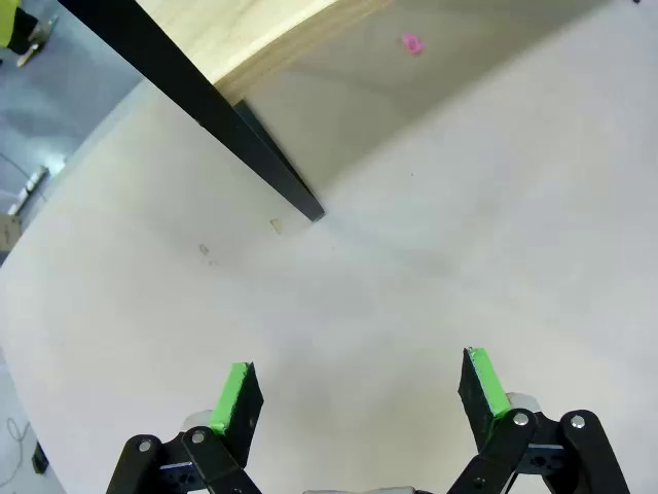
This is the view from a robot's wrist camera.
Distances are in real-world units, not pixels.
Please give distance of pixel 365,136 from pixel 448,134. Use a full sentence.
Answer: Between pixel 365,136 and pixel 448,134, the distance is 59 millimetres.
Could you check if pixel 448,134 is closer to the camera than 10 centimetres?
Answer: No
